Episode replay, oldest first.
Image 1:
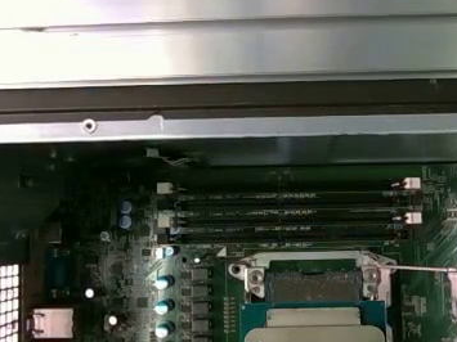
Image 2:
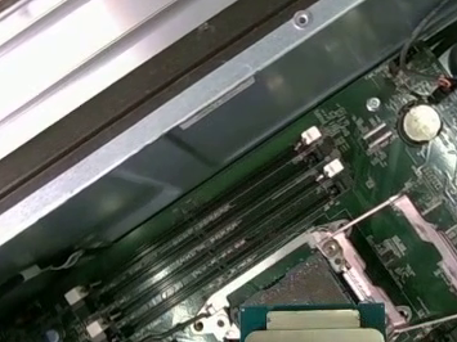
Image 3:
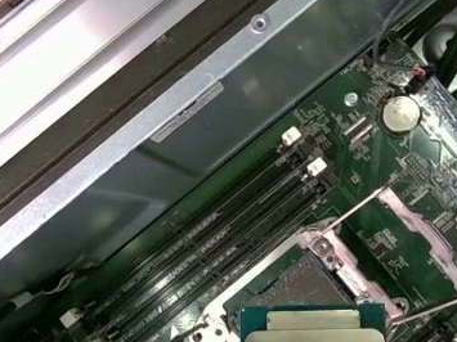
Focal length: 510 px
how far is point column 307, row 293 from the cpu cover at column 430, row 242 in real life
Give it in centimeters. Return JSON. {"value_cm": 7.1}
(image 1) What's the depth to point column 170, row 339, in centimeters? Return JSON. {"value_cm": 31.5}
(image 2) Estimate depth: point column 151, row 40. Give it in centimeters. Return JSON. {"value_cm": 31.3}
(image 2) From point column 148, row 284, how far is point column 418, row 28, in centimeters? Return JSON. {"value_cm": 19.2}
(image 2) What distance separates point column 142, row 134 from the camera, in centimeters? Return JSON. {"value_cm": 13.6}
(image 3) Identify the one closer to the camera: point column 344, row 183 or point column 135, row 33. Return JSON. {"value": "point column 344, row 183"}
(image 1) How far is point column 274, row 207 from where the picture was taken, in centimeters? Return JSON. {"value_cm": 31.5}
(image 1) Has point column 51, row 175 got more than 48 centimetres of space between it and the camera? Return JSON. {"value": false}
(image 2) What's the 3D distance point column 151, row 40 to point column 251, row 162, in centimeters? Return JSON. {"value_cm": 10.0}
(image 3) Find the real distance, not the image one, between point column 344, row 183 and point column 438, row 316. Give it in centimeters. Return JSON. {"value_cm": 8.7}
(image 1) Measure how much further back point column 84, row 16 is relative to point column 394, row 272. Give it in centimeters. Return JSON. {"value_cm": 6.5}
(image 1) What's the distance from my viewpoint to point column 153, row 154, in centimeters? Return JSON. {"value_cm": 29.4}
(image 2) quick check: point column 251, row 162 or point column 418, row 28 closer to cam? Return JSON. {"value": "point column 418, row 28"}
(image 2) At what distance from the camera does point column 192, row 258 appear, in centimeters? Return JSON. {"value_cm": 27.9}
